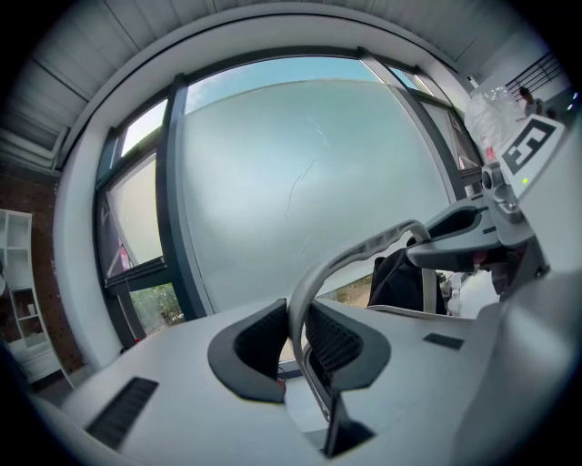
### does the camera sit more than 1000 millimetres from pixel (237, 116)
Nope

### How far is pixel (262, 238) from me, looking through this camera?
The camera is separated from pixel (262, 238) by 574 millimetres.

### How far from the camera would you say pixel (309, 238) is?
From where the picture was taken, pixel (309, 238) is about 578 millimetres away.

